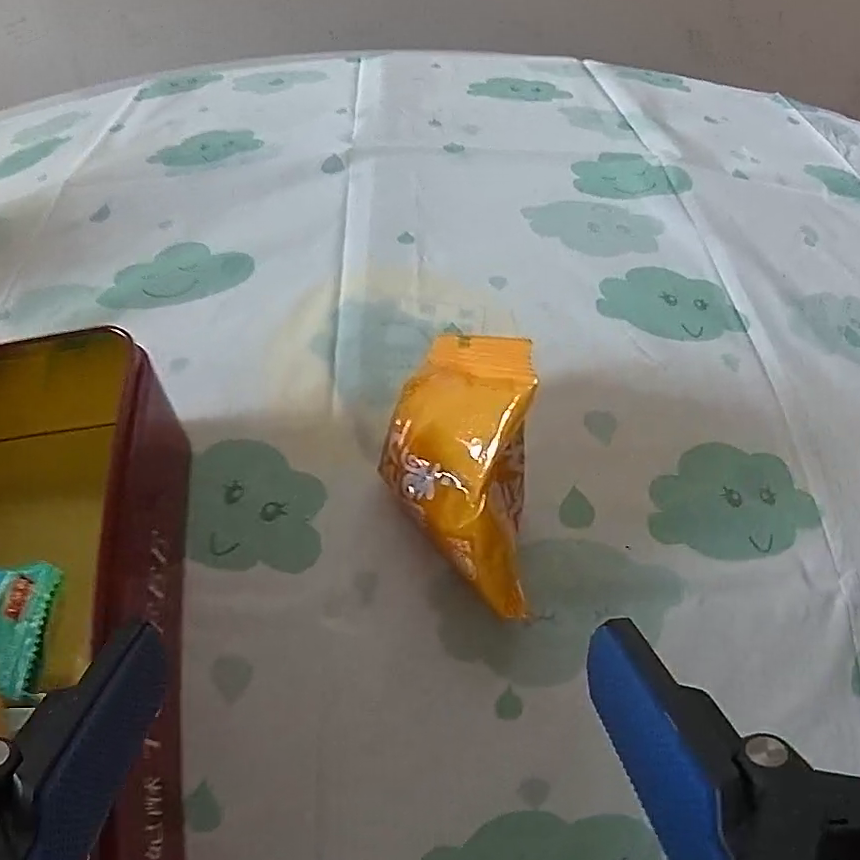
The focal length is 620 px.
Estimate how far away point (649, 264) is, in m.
0.24
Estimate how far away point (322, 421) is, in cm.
20.4
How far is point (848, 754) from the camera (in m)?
0.13
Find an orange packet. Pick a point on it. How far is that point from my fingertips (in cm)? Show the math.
Where the fingertips would meet: at (378, 621), depth: about 13.1 cm
Orange packet: at (452, 451), depth: about 15.1 cm
Ahead = object depth - fingertip depth = 15.1 - 13.1 = 2.0 cm
Right of the fingertips: about 1.8 cm
Down from the fingertips: about -3.7 cm
Distance = sqrt(ahead^2 + right^2 + down^2) = sqrt(2.0^2 + 1.8^2 + (-3.7)^2) = 4.6 cm
